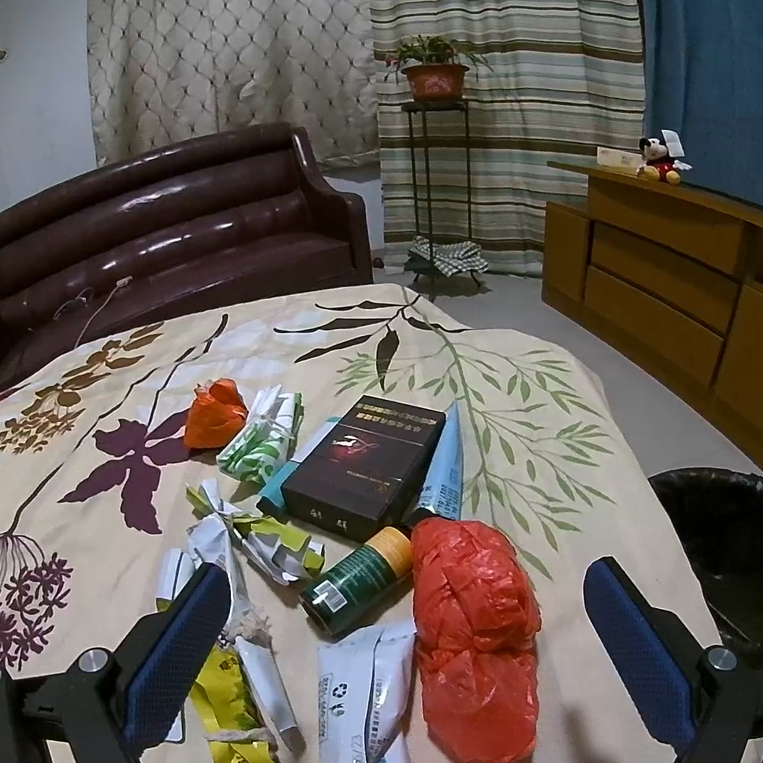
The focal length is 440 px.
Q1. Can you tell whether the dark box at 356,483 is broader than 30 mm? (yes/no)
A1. yes

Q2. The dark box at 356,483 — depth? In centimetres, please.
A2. 20.9

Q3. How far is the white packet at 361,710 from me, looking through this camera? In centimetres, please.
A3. 12.3

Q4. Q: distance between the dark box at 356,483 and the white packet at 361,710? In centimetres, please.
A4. 11.0

